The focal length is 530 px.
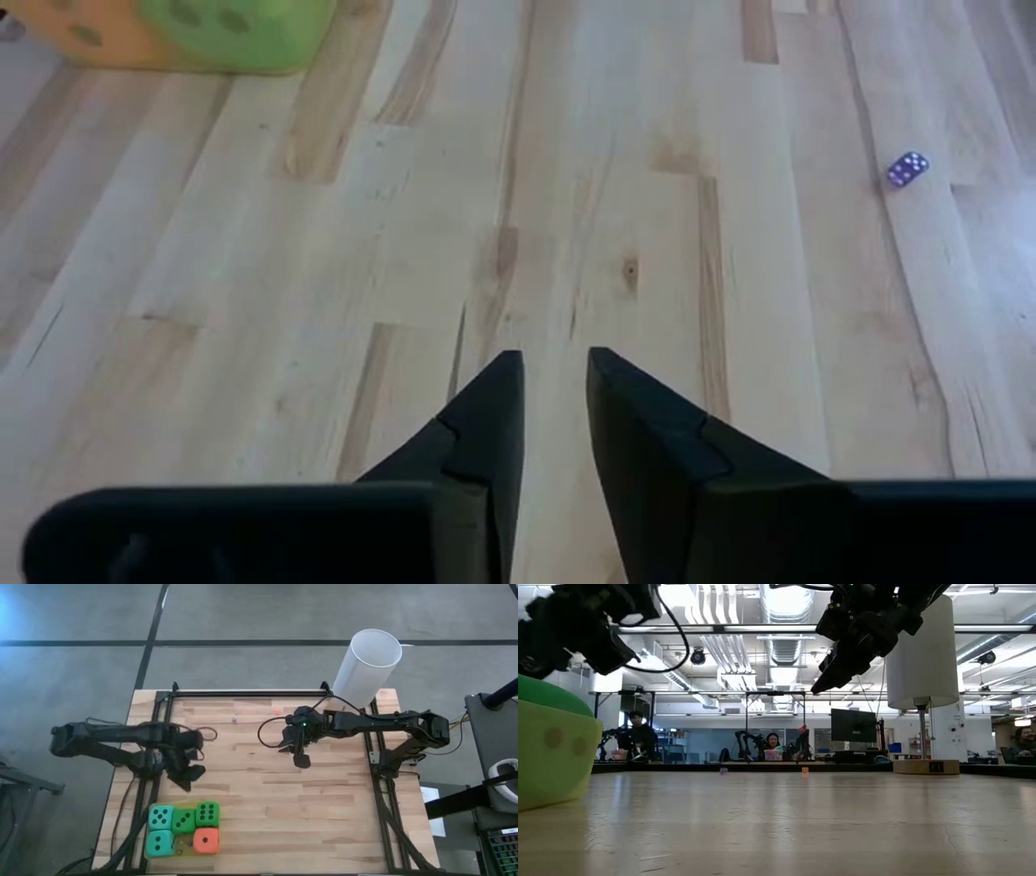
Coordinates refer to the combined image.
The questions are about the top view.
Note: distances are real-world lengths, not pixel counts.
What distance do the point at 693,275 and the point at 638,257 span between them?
0.098 feet

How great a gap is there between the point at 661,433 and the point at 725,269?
8.97 inches

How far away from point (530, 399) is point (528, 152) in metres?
0.147

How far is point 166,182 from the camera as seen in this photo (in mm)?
306

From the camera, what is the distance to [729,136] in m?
0.315

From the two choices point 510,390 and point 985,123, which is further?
point 985,123

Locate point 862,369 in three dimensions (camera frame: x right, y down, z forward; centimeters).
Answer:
(16.8, 3.8, 25.2)

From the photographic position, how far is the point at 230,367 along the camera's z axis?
0.256 metres

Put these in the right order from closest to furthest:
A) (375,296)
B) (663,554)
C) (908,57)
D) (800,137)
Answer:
(663,554), (375,296), (800,137), (908,57)

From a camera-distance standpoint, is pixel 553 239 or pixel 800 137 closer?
pixel 553 239

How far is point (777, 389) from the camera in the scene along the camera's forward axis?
0.248 meters

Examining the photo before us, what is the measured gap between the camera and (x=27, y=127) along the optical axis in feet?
1.066

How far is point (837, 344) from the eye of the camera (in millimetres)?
257

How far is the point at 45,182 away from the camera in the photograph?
307 millimetres

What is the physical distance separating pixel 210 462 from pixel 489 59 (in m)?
0.281

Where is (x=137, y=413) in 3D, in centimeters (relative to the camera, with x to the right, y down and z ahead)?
(-17.8, 5.9, 24.7)

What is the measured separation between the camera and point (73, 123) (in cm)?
32.6
